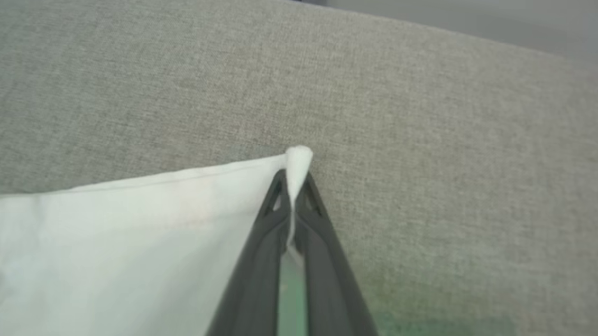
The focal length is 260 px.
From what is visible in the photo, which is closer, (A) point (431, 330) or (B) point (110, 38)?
(A) point (431, 330)

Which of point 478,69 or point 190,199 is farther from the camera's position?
point 478,69

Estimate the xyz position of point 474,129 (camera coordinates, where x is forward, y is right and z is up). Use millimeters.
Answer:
(126, 86, 19)

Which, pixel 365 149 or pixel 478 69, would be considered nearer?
pixel 365 149

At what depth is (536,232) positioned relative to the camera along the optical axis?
0.371ft

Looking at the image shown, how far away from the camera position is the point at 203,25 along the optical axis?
13.5cm

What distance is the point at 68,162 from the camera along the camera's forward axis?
105 mm

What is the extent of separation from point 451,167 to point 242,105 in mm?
100

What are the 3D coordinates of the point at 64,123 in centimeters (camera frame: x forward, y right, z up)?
(11.0, -10.5, 2.0)

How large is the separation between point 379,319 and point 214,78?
0.126m

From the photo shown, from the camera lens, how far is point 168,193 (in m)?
0.103

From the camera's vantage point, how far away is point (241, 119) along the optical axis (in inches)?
4.61

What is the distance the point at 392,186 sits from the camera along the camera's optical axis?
0.113 meters

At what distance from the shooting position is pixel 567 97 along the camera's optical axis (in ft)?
0.465

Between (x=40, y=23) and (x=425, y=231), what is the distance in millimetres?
220

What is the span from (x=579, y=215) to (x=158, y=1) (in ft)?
0.796

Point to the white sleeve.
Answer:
(116, 249)

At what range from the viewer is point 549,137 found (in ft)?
0.425
